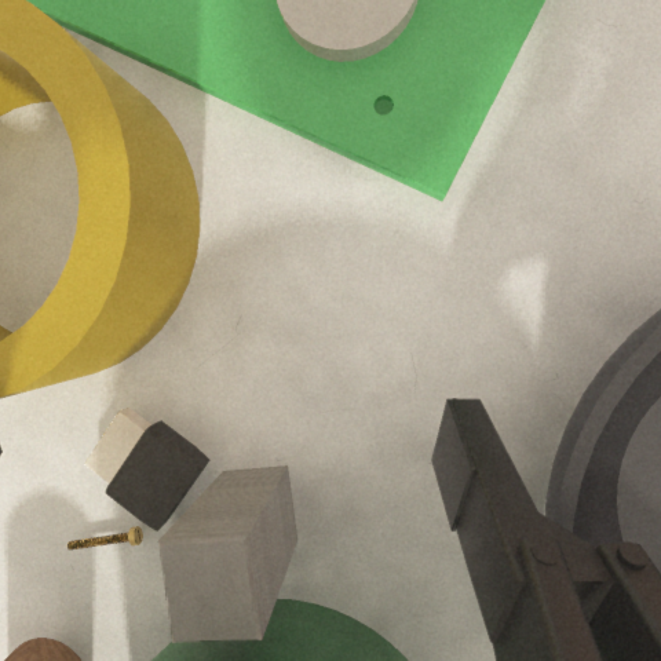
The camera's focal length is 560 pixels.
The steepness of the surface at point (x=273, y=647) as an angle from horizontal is 79 deg.
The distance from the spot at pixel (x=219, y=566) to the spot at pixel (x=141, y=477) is 5.6 centimeters.
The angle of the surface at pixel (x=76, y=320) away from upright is 90 deg.
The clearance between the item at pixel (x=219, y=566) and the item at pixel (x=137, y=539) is 3.0 centimeters.
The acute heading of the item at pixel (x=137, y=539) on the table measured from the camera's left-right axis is 12 deg.
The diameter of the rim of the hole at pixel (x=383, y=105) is 0.5 centimeters.
